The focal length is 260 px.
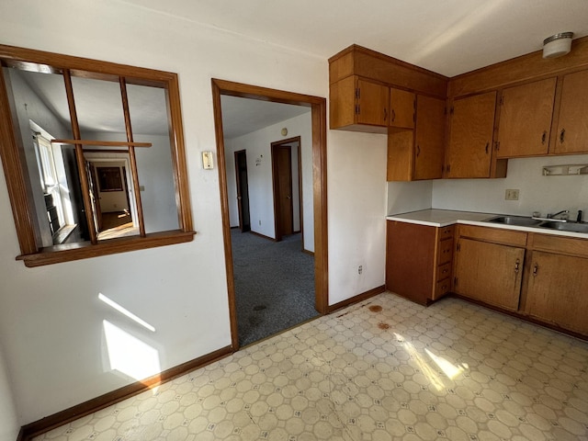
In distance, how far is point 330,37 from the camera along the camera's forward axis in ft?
6.31

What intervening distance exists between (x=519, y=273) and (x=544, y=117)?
4.54 ft

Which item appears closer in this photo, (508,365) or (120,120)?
(508,365)

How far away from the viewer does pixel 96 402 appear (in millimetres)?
1616

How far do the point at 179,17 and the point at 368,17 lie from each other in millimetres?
1207

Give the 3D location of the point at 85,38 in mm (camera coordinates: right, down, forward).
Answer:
(-1119, -981, 1397)

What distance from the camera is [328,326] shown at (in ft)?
7.92

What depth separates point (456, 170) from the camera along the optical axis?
2.84 m

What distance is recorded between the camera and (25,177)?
4.46 feet

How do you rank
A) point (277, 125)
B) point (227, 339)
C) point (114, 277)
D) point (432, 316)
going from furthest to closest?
point (277, 125), point (432, 316), point (227, 339), point (114, 277)

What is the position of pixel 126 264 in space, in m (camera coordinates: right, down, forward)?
(-1.05, 0.27, 1.62)

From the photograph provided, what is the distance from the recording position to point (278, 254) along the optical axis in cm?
468

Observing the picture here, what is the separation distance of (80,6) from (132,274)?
4.91ft

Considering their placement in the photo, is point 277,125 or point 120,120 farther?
point 277,125

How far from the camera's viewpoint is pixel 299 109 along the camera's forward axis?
12.9ft

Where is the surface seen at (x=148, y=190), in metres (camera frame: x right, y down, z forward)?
(-3.17, -0.65, 5.66)

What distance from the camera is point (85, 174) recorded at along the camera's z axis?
149 centimetres

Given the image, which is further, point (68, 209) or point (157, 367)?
point (68, 209)

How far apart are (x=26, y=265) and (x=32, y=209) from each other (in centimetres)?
30

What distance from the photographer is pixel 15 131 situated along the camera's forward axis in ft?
4.32

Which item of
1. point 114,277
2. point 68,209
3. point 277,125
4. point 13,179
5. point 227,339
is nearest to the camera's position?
point 13,179

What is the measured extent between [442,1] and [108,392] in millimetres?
3173

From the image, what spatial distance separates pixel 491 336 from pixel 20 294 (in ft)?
10.7
